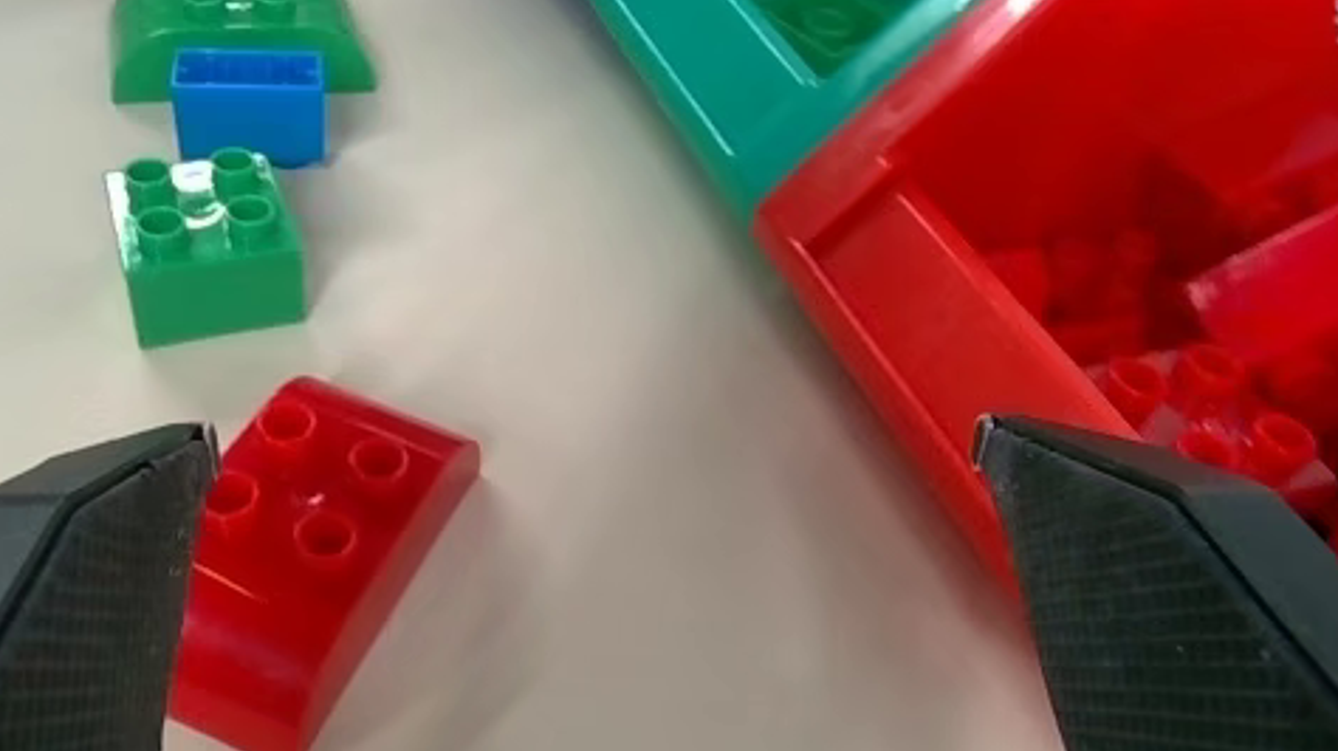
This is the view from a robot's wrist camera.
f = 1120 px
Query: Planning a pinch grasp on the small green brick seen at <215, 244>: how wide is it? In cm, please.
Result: 3.2
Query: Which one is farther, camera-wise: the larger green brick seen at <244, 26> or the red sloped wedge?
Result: larger green brick
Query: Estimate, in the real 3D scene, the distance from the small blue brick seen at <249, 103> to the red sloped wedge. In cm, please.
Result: 12.4
